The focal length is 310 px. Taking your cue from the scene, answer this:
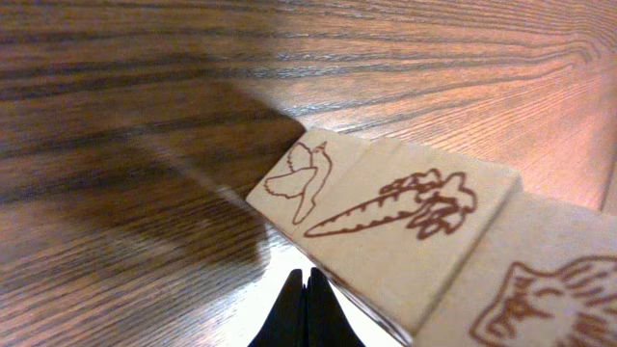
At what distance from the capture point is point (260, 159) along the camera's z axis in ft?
0.301

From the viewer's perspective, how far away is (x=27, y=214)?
60 millimetres

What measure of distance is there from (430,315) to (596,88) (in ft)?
1.529

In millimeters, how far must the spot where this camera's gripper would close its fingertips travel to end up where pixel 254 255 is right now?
18

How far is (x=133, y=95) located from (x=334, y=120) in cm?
6.1

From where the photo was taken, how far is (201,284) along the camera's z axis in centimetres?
8.8

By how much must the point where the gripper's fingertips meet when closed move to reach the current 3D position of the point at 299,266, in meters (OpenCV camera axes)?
(-0.003, -0.001, 0.016)

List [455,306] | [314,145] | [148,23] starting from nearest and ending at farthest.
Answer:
[455,306] → [148,23] → [314,145]

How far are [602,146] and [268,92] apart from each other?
60.9 cm

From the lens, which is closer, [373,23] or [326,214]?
[326,214]

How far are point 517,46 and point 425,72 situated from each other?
0.336 feet

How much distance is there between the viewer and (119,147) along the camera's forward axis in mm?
68

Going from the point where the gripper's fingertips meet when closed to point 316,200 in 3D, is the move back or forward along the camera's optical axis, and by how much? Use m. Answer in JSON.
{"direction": "back", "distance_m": 0.021}

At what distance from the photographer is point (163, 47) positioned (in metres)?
0.069

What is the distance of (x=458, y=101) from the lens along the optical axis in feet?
0.521

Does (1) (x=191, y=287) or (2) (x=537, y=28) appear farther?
(2) (x=537, y=28)

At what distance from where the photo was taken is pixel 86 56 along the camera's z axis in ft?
0.200

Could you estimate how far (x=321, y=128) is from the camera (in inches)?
3.74

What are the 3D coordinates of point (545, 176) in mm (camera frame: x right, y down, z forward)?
(228, 3, 300)

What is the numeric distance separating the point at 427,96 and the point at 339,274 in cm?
10.9

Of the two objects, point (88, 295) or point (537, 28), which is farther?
point (537, 28)

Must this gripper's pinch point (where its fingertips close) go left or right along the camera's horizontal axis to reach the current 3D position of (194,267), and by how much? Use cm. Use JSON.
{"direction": "left", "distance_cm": 3.1}

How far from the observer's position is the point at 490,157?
0.662 ft

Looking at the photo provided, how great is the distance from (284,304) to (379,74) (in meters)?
0.087

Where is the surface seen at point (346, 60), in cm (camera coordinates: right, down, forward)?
(1.2, -3.8, 10.4)

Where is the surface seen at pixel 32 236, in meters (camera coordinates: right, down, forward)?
(-0.055, 0.012, 0.062)

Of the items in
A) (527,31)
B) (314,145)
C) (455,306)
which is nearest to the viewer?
(455,306)
